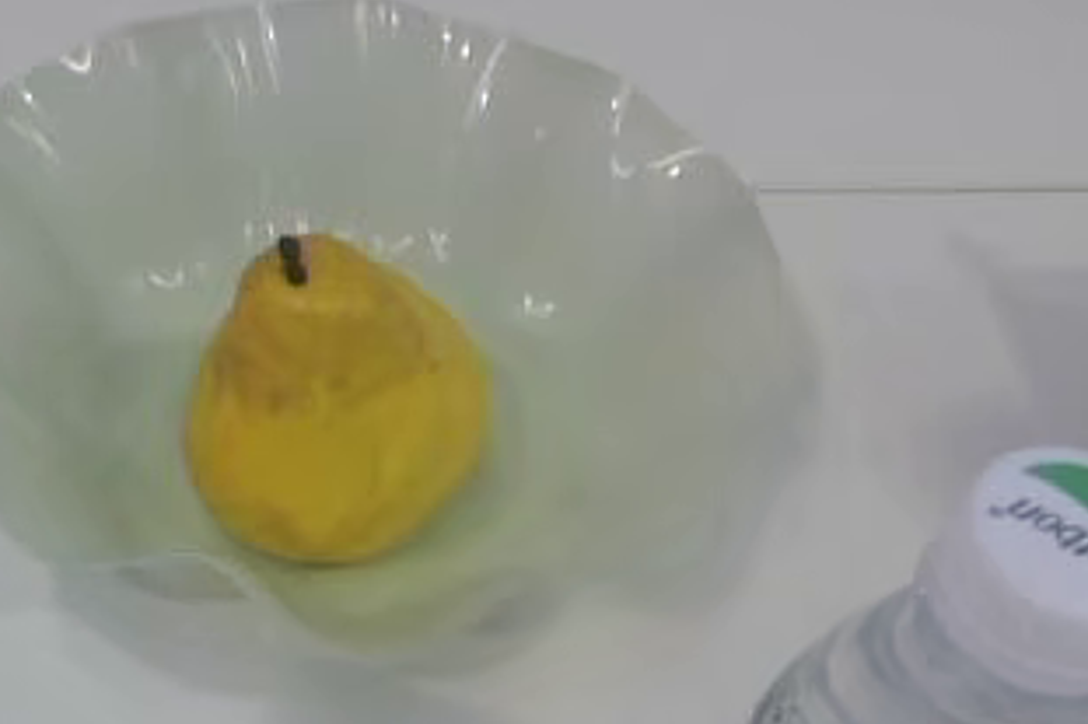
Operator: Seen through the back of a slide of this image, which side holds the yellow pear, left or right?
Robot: Right
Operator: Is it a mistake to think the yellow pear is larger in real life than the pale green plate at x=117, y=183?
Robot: Yes
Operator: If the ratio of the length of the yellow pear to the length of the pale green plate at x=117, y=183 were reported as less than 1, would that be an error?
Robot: No
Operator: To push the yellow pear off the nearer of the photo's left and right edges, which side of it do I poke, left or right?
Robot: Right
